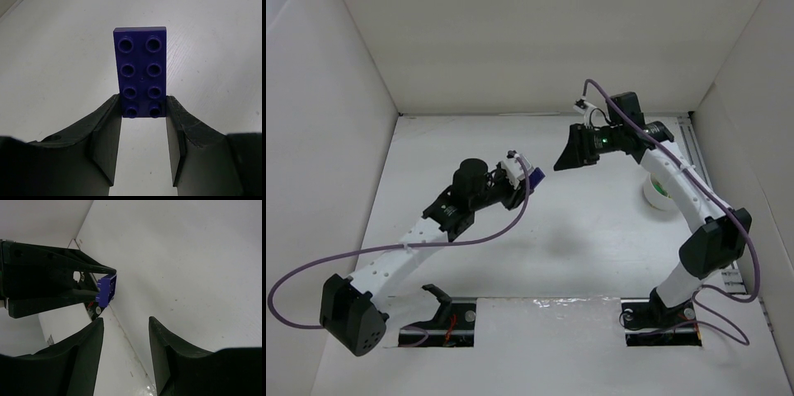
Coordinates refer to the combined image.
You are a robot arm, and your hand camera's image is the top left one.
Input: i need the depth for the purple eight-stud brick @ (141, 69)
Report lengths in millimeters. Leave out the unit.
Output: 127
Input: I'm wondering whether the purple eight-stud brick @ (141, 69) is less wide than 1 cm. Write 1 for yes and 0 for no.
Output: 0
